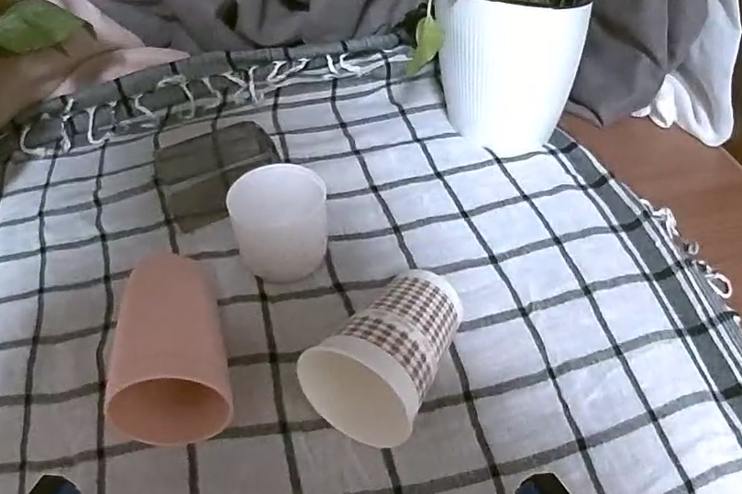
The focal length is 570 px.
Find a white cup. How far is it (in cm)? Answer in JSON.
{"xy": [275, 203], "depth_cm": 37.4}
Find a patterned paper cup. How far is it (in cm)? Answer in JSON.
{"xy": [367, 378], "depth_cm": 28.6}
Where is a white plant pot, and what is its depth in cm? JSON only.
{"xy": [509, 59], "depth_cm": 39.7}
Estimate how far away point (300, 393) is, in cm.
35.2
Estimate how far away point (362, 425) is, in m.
0.323
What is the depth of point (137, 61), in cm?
56.7
